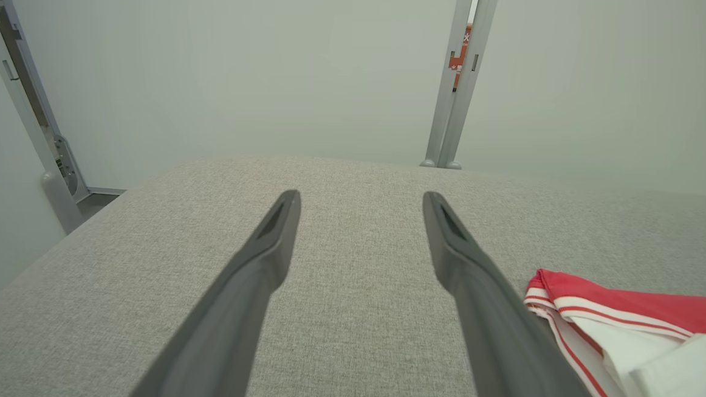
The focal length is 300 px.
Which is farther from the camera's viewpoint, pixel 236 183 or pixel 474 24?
pixel 474 24

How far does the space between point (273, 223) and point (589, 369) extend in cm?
23.7

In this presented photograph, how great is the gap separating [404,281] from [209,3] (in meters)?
0.68

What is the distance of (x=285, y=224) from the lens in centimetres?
8.9

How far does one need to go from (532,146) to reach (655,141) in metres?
0.31

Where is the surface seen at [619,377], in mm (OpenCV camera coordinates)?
(158, 107, 170)

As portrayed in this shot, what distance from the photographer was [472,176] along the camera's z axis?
0.43 metres

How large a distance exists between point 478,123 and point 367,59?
309 mm

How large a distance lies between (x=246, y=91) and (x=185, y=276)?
1.816 feet

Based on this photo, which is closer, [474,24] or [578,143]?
[474,24]

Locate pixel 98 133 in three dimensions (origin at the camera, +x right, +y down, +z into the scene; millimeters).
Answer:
(-672, -171, 748)

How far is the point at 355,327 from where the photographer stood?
212 millimetres

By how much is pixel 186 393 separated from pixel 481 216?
1.073 feet

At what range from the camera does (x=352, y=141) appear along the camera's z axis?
0.74 m

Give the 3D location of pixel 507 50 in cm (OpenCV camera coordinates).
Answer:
(33.4, -31.9, 61.5)

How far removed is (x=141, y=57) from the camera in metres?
0.64

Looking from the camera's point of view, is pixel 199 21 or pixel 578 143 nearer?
pixel 199 21

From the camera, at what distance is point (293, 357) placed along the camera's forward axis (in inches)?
7.64

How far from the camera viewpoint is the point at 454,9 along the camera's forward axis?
0.58 metres

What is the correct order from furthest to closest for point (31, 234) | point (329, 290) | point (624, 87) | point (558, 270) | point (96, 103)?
point (96, 103), point (624, 87), point (31, 234), point (558, 270), point (329, 290)

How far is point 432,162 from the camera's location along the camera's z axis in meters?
0.77

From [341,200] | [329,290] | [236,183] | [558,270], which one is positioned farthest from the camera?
[236,183]

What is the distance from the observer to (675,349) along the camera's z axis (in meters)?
0.18
